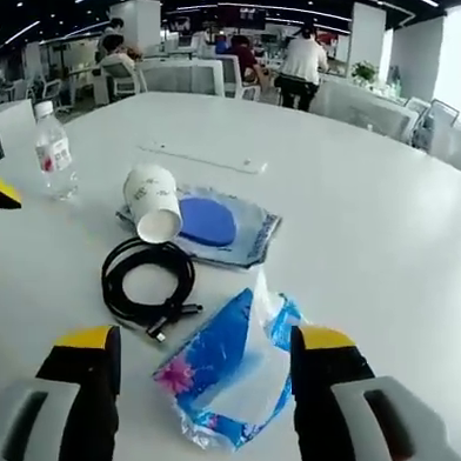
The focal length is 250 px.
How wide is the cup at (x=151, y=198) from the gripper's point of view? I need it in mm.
About 60 millimeters across.

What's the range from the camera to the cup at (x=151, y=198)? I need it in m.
0.286 meters from the camera.

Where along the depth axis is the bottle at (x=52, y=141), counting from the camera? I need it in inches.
About 13.6 inches from the camera.

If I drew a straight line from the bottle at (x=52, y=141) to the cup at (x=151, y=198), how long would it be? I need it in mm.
Best guess: 221 millimeters.

